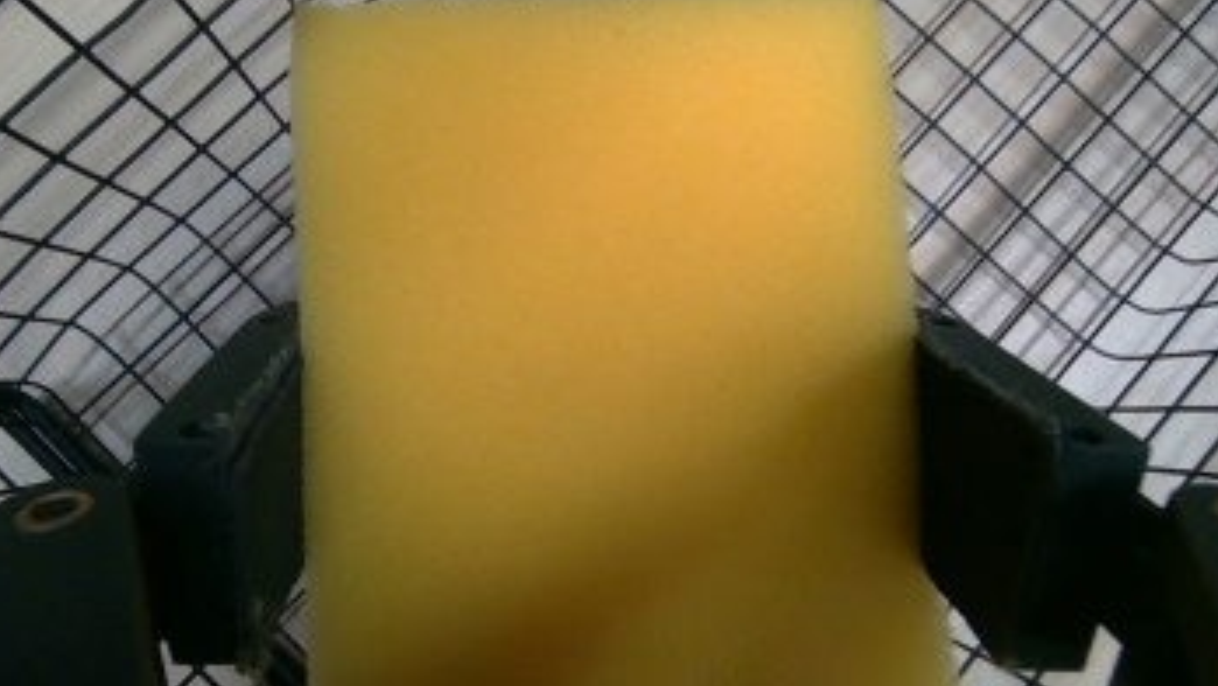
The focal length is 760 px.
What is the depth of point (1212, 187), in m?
0.156
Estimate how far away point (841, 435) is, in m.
0.080
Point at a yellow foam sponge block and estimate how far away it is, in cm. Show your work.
Position in the image: (607, 327)
Opposite edges: (310, 367), (909, 347)
Apparent size = sqrt((909 - 310)^2 + (367 - 347)^2) = 599 px
Real size ≈ 6.4 cm
Distance = focal length * real size / apparent size = 760 * 6.4 / 599 = 8.1 cm
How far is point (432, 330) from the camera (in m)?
0.079
